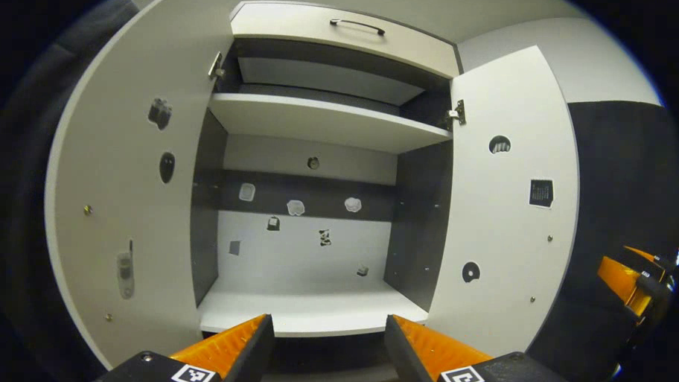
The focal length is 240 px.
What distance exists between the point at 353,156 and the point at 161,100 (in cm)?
51.2

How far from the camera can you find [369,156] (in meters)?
0.653

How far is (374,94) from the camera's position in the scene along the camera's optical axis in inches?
24.26

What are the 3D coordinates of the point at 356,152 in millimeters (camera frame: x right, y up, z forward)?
(48, 121, 645)

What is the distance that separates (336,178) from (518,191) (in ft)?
1.451

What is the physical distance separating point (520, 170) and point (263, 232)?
56.8 cm

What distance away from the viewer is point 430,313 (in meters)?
0.377

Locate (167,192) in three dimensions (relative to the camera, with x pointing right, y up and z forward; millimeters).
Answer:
(-201, 4, 228)

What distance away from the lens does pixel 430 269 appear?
1.451 feet

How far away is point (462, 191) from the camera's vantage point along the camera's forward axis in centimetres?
39.4

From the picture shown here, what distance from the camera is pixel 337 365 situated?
0.406 metres

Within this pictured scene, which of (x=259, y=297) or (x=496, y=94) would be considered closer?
(x=496, y=94)

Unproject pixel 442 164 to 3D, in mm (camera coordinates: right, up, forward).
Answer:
(220, 69, 475)

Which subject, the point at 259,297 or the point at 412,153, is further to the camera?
the point at 412,153

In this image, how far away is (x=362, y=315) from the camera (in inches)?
15.77

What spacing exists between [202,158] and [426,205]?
0.472 metres

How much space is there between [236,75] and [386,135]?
38.7cm

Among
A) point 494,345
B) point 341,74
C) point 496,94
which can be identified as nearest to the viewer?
point 494,345

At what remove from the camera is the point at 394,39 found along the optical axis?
15.51 inches

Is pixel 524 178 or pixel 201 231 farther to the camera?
pixel 201 231

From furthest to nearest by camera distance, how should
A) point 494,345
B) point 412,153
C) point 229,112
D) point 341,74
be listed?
point 412,153, point 341,74, point 229,112, point 494,345

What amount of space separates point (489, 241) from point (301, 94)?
0.597 metres

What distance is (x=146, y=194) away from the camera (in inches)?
6.99
